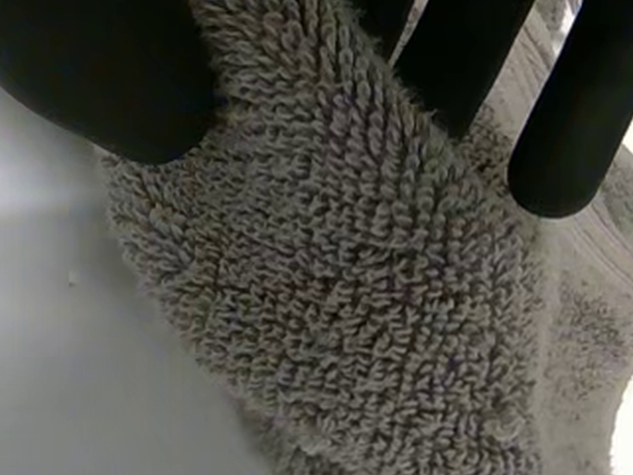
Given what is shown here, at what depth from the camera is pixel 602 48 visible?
0.124 m

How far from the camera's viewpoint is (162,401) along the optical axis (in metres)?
0.158

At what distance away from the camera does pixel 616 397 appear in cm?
23.0

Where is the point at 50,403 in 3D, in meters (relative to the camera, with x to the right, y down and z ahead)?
(-0.050, 0.031, 0.148)

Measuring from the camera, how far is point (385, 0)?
14.7cm

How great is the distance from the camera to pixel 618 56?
0.123 meters

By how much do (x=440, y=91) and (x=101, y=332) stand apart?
83 mm

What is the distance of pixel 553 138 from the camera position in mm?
130

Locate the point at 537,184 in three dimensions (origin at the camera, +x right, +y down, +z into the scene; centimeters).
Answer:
(3.7, -0.9, 13.2)

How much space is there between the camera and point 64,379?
0.496 feet

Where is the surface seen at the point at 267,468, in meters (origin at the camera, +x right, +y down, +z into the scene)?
(-0.010, 0.046, 0.160)

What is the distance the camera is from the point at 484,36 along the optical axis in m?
0.141

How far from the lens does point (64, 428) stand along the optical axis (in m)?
0.147
